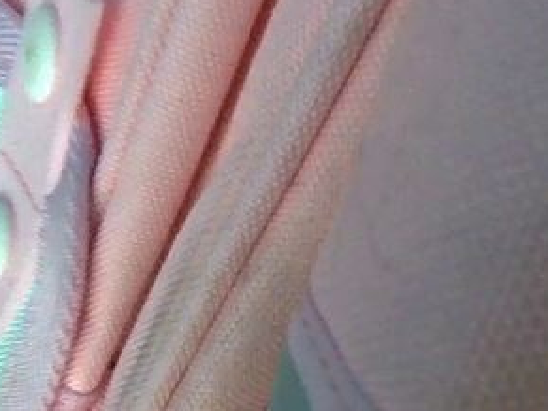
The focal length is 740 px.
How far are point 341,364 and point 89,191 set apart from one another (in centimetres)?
6.8

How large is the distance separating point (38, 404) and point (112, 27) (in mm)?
59

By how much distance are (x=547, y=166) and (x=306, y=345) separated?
23mm

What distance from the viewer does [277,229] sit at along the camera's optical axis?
0.289 feet

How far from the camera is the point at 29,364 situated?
118mm

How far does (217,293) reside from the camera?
0.091m

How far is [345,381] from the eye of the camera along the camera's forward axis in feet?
0.181

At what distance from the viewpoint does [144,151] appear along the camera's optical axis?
10.3 centimetres

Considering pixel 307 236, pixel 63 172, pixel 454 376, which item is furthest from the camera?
pixel 63 172

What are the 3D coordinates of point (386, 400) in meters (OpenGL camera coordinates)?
(0.008, -0.014, -0.053)

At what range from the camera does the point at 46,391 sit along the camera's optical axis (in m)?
0.113

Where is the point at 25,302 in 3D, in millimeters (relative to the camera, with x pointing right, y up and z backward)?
(-40, -16, -120)

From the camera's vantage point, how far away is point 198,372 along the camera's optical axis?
0.311 feet

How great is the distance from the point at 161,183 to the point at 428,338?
5.9cm

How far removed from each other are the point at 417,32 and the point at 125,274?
0.063 meters

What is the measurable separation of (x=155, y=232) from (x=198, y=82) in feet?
0.072

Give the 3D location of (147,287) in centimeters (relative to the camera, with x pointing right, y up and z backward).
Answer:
(-1.8, -1.2, -10.7)

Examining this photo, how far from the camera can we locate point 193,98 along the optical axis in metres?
0.099

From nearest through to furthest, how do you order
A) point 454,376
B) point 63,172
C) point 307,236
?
point 454,376, point 307,236, point 63,172

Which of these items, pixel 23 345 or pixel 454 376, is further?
pixel 23 345

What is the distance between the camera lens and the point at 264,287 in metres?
0.090

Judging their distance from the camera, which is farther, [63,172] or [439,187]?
[63,172]

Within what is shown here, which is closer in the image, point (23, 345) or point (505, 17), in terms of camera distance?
point (505, 17)
